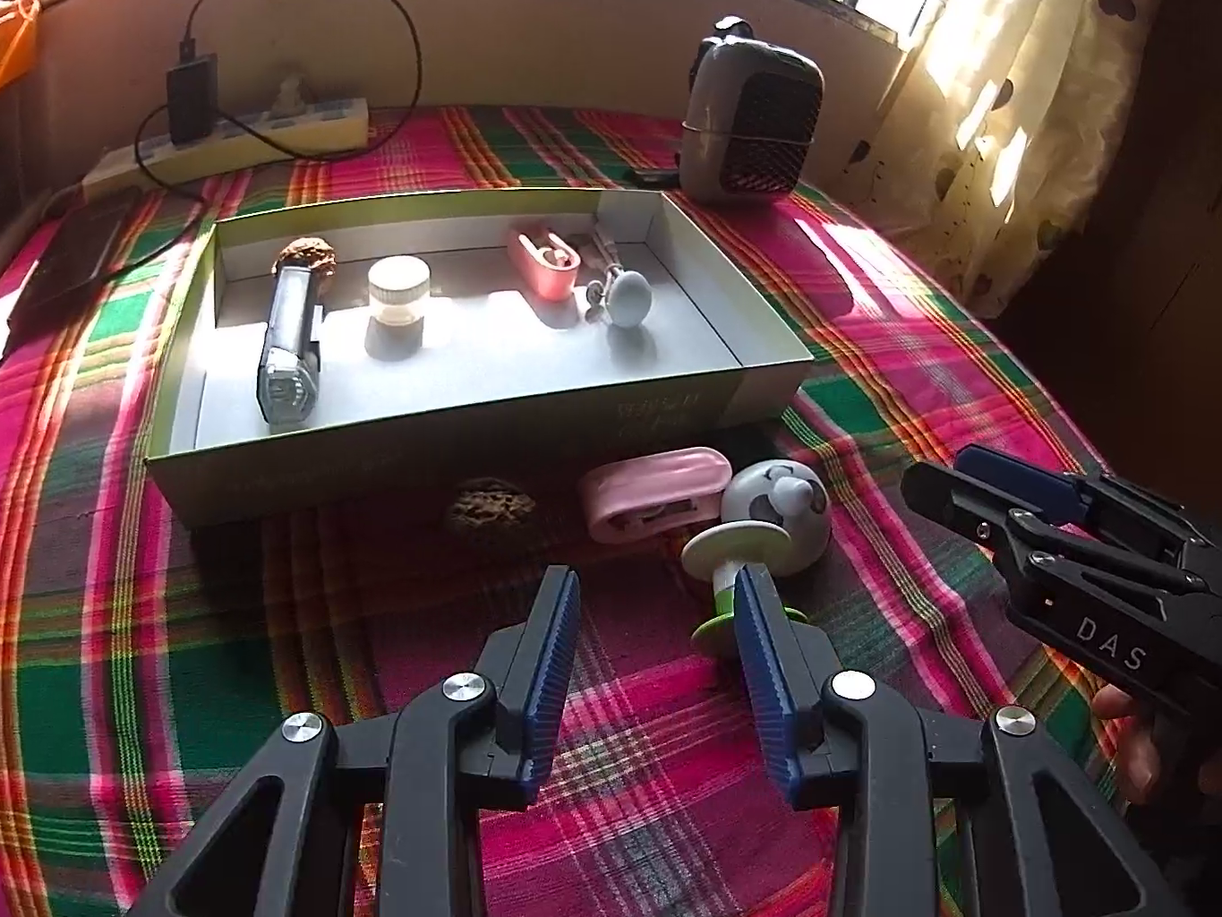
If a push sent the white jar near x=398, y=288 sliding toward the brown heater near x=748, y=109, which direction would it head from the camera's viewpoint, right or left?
Right.
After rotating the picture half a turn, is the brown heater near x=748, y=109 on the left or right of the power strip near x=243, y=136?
Left.
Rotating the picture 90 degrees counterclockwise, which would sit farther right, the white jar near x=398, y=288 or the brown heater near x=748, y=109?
The white jar.
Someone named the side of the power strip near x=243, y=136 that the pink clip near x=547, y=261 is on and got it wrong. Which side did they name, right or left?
Left.
